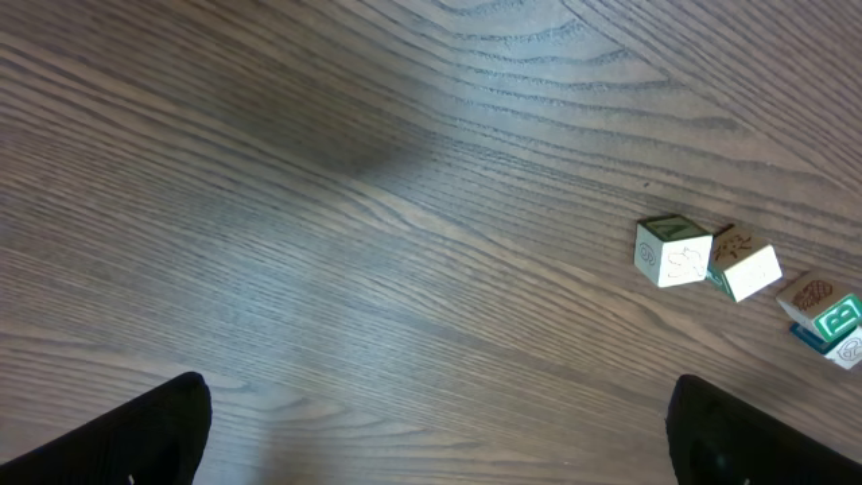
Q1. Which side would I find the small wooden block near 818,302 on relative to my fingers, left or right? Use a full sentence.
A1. With the gripper as reference, the small wooden block near 818,302 sits to the right.

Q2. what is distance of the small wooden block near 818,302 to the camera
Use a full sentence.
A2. The small wooden block near 818,302 appears at a camera distance of 11.4 inches.

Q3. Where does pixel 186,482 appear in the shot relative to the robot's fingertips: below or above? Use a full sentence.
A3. In the shot, pixel 186,482 is below the robot's fingertips.

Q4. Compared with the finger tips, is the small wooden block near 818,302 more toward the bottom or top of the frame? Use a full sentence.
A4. The small wooden block near 818,302 is nearer the top of the frame than the finger tips.

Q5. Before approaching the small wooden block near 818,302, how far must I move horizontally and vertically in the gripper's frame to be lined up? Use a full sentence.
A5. Aligning the claw with the small wooden block near 818,302 in the gripper's frame takes 10.1 inches right and 3.5 inches down.

